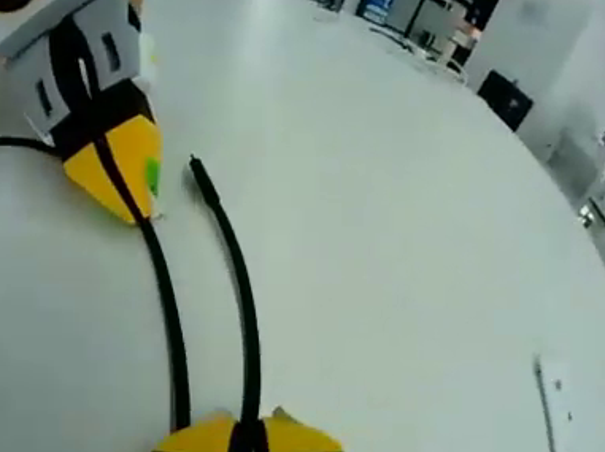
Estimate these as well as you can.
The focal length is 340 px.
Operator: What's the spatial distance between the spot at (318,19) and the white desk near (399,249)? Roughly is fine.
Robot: 82 cm
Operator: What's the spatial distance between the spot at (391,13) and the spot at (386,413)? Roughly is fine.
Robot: 651 cm
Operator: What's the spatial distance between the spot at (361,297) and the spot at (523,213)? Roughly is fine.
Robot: 36 cm
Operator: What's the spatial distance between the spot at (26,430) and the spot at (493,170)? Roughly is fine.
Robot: 56 cm
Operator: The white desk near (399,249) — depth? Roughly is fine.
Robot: 22 cm
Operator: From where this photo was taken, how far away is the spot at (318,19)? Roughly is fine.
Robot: 80 cm
